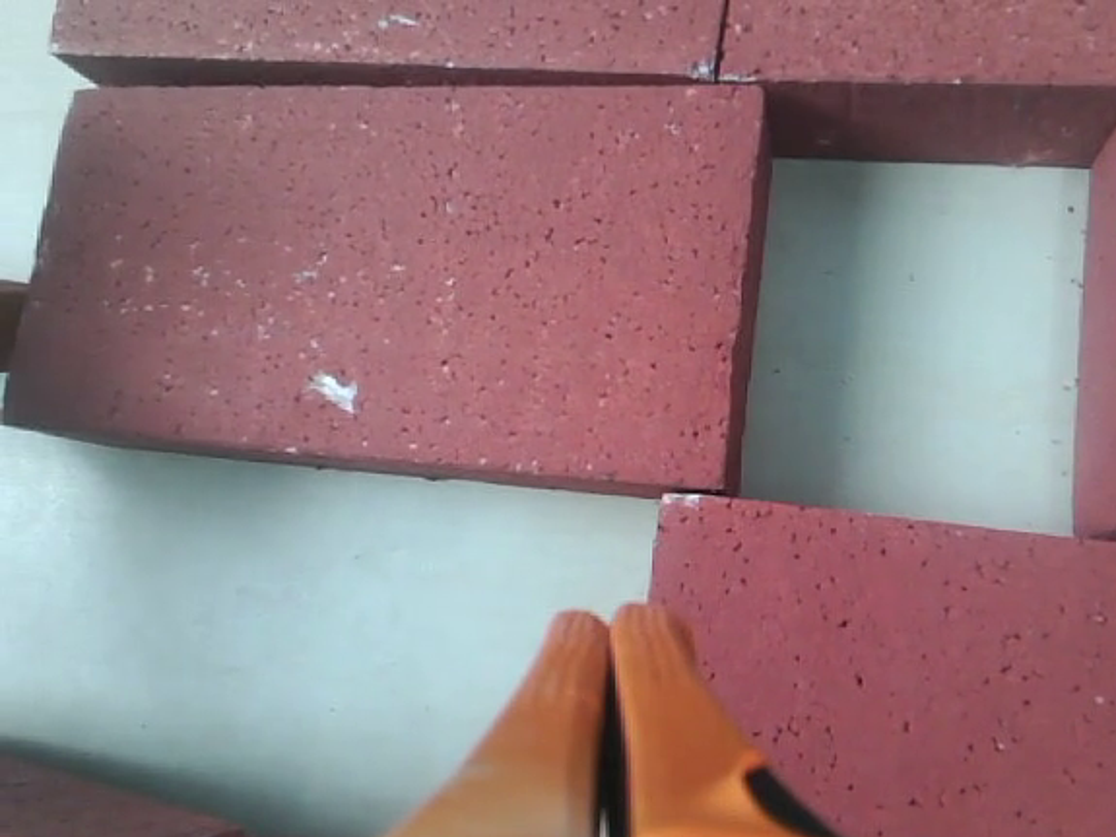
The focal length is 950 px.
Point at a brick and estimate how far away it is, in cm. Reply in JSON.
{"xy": [476, 282], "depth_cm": 28.6}
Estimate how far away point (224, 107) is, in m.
0.316
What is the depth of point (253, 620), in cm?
33.2
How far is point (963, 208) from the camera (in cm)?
30.5
